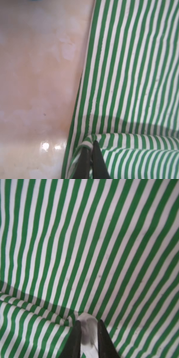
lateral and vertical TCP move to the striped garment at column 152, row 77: 7.2cm right and 4.7cm up
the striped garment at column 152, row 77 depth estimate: 11.5cm
